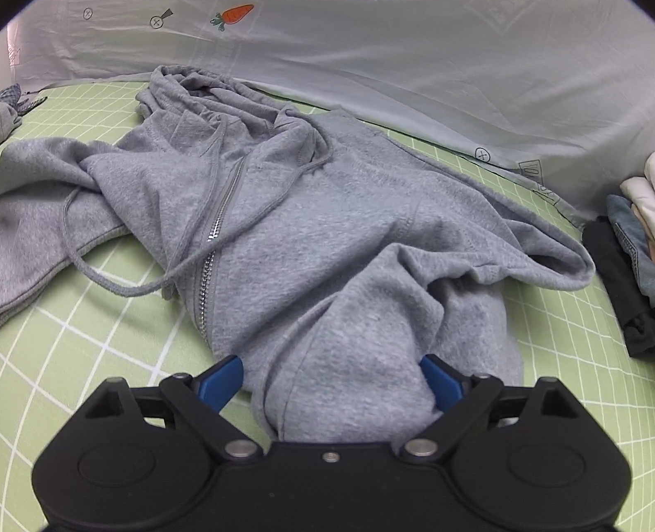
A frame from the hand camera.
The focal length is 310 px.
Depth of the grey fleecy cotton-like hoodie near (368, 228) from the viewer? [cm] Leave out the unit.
15
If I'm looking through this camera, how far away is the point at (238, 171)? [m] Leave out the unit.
0.19
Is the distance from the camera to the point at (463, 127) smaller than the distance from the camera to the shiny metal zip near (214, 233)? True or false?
False
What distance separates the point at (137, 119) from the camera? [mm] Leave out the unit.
304
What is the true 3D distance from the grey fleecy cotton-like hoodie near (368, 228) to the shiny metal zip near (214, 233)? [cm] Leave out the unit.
8
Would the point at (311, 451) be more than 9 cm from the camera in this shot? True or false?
False
